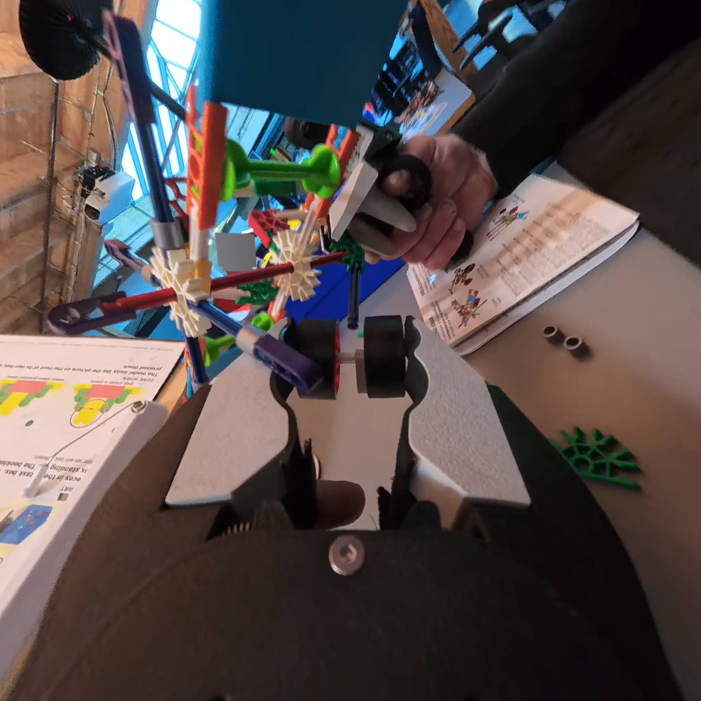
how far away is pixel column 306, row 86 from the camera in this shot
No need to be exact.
Approx. 8 centimeters.

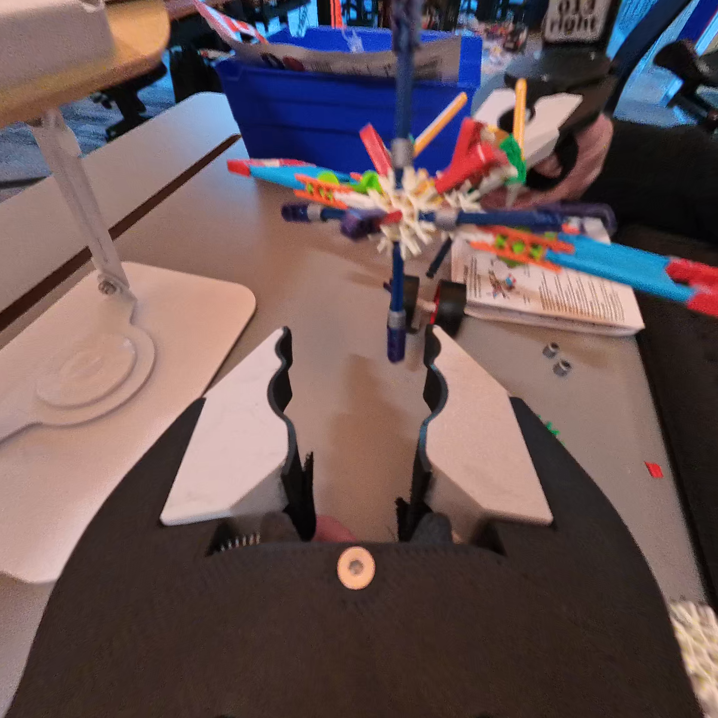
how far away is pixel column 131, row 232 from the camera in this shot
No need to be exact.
Approx. 33 centimeters.

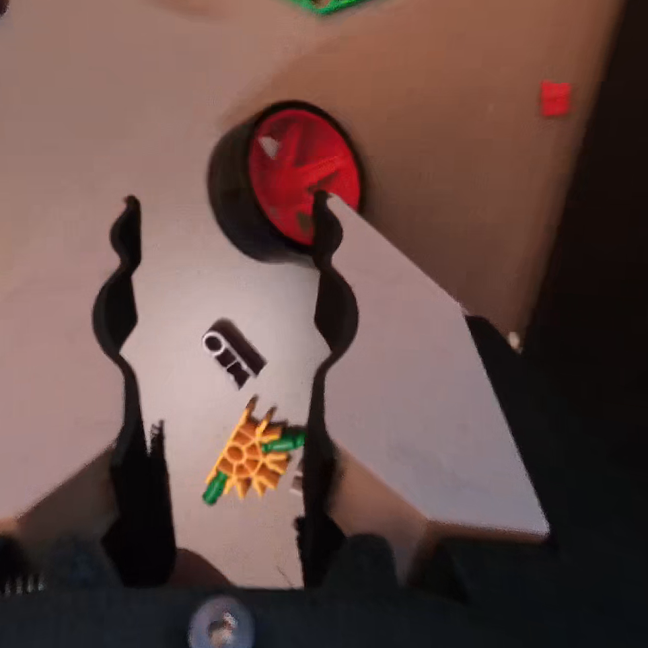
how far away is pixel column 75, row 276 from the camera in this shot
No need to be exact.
Approx. 9 centimeters.

